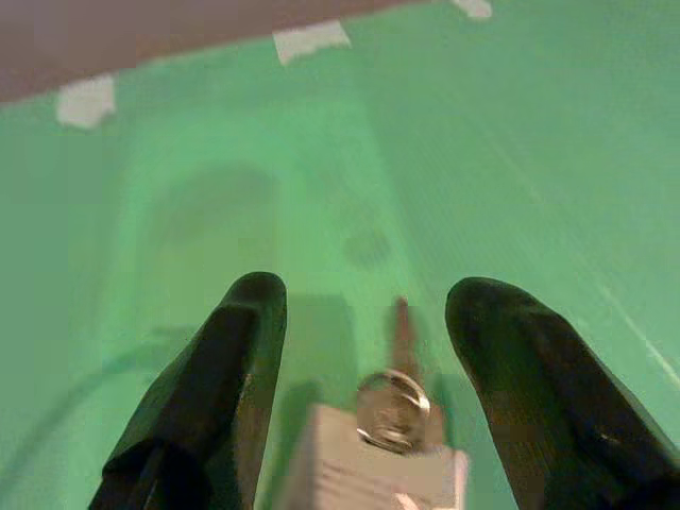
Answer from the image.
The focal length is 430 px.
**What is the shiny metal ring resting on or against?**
It is at the top edge of a pale, box-like object.

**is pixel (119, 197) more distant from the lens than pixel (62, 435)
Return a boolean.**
true

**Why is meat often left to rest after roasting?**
So it keeps more of its juices

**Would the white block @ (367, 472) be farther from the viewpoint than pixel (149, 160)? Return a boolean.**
false

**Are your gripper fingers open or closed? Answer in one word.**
Open

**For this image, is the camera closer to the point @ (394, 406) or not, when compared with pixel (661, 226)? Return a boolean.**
true

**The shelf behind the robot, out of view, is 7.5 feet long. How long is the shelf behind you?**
The shelf behind you is 7.5 feet long.

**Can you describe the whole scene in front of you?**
Your two dark gripper fingers reach over a green surface with pieces of pale tape along its far edge. Between the fingers is a pale, box-like object with a round metal ring and a thin reddish-brown piece sticking out beyond it.

